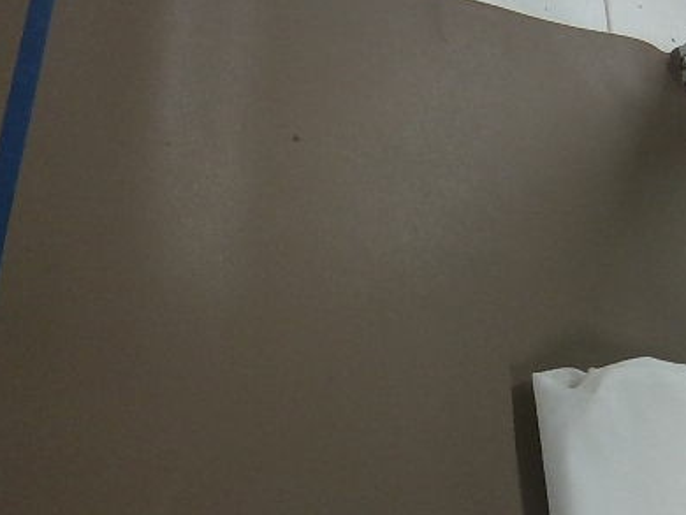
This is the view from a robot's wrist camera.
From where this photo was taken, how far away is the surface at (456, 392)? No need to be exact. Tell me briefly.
38 centimeters or so.
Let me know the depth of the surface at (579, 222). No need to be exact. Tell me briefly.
Close to 44 centimeters.
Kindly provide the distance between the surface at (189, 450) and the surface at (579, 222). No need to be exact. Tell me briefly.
Straight line: 24 centimeters.
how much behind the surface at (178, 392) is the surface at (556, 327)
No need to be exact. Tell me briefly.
Around 7 centimeters deeper.
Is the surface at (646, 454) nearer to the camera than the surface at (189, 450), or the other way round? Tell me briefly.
The surface at (189, 450), by the look of it.
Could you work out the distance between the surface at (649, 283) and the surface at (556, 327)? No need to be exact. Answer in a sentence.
That's roughly 7 centimeters.
